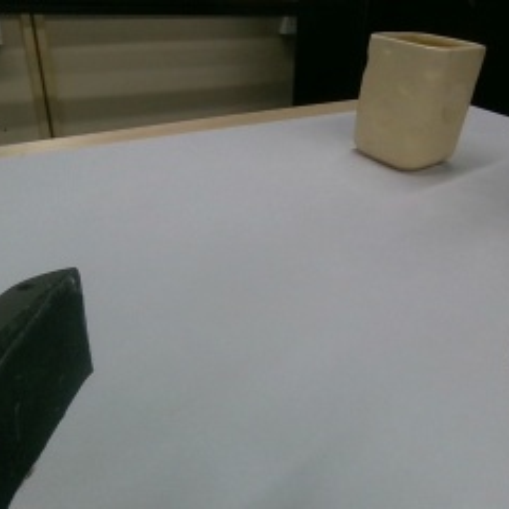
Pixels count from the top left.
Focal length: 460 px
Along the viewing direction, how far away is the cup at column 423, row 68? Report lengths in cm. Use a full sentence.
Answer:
The depth of the cup at column 423, row 68 is 37.6 cm.
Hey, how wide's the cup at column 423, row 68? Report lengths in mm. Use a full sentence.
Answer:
In reality, the cup at column 423, row 68 is 99 mm wide.
